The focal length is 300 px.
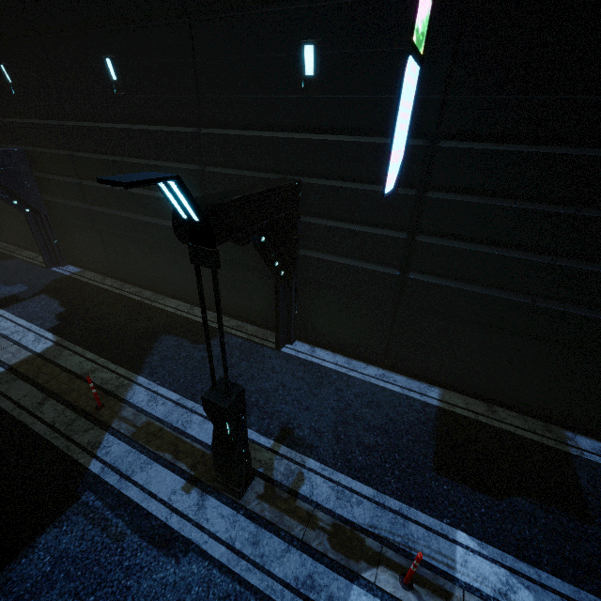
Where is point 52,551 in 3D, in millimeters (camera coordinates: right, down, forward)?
(-3997, 4043, 4836)

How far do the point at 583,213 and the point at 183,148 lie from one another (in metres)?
9.35

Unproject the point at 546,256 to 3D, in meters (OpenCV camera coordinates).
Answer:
(4.86, -0.86, 5.94)

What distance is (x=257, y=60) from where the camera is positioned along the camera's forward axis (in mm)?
6832

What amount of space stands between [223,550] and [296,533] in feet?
3.96

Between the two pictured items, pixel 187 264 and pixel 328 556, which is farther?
pixel 187 264

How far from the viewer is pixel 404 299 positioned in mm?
7555

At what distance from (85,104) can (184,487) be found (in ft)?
38.1

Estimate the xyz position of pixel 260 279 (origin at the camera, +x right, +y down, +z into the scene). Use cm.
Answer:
(-128, -68, 964)

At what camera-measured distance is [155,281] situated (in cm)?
1213

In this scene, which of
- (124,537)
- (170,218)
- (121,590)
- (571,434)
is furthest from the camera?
(170,218)

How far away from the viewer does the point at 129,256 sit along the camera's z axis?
12.2 meters

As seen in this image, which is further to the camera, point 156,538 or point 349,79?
point 349,79

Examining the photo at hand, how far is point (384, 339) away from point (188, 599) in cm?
666

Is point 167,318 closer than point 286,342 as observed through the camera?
No

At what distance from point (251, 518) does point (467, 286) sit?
21.1ft

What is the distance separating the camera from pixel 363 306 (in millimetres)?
8398

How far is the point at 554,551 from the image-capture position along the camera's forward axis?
509cm

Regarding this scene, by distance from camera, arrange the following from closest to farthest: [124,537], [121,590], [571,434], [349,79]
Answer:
[121,590], [124,537], [349,79], [571,434]

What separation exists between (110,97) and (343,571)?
13.0m

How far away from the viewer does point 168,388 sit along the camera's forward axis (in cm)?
789

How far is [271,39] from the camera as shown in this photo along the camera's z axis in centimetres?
653

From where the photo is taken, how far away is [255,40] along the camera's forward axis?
6.67 meters
